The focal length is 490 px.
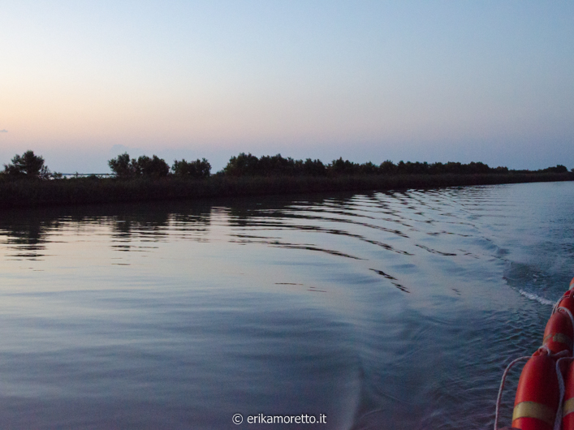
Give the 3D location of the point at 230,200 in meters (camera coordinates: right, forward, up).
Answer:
(-3.44, 30.25, 0.87)

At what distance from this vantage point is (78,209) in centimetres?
2288

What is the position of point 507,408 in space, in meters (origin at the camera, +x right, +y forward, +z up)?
(1.60, 3.60, -1.40)

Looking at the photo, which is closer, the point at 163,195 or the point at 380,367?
the point at 380,367

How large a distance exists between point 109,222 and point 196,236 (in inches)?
207

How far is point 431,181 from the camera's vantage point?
56924 millimetres

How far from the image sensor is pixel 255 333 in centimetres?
526

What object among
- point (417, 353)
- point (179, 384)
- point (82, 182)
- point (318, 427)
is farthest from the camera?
point (82, 182)

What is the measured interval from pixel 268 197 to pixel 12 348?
96.8 ft

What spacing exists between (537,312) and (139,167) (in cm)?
4000

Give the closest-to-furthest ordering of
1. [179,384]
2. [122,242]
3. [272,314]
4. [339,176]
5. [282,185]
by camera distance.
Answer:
[179,384] < [272,314] < [122,242] < [282,185] < [339,176]

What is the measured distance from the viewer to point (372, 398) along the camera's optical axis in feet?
12.3

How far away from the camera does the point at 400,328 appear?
220 inches

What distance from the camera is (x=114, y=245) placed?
11.7 metres

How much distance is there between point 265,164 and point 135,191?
31.3 meters

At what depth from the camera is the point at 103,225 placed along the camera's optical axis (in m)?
16.0

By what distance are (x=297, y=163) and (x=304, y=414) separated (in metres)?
58.6

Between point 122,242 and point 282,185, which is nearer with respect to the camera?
point 122,242

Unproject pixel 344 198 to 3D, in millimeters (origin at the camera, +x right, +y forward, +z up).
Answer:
(3821, 32846, 1106)

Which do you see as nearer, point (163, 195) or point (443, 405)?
point (443, 405)

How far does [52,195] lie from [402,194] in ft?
82.8

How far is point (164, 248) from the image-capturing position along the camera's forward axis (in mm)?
11145

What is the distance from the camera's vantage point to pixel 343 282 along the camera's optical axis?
26.1ft
